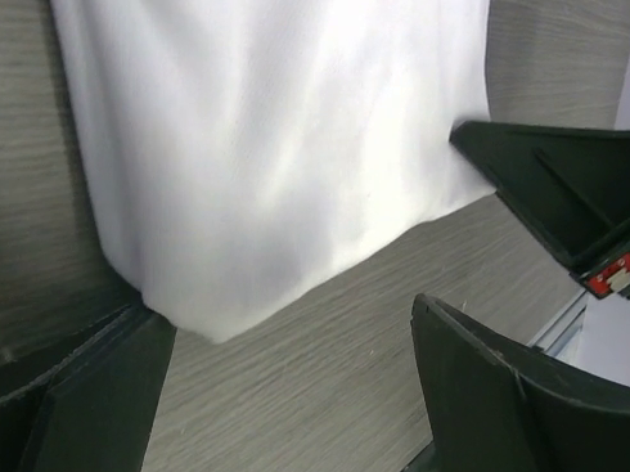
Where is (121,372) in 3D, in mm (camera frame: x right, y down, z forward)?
(-42, 30, 108)

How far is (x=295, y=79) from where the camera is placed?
13.8cm

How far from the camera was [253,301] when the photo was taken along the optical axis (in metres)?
0.148

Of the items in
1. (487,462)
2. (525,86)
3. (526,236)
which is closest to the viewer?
(487,462)

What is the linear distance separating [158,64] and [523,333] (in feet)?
1.442

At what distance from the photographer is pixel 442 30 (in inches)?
7.93

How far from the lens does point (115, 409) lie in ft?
0.344

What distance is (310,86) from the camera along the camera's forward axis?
0.144 meters

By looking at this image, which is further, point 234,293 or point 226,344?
point 226,344

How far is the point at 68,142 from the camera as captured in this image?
117 mm

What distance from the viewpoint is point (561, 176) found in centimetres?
22.5

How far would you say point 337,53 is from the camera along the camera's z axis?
0.491 feet

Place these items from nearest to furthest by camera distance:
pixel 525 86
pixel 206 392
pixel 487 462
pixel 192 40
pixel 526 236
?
pixel 487 462
pixel 192 40
pixel 206 392
pixel 525 86
pixel 526 236

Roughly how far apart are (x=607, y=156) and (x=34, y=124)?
0.220 metres

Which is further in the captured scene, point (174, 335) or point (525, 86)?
point (525, 86)

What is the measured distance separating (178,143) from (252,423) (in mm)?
124

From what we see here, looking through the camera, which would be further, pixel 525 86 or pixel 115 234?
pixel 525 86

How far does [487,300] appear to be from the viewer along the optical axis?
1.204 feet

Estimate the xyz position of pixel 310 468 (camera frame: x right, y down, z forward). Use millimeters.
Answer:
(-2, 111, 237)

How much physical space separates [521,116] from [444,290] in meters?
0.126

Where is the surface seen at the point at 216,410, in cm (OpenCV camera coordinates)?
(-3.5, 6.3, 17.8)

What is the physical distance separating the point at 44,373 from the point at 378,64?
0.438ft

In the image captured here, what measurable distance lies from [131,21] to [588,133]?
19.4 cm
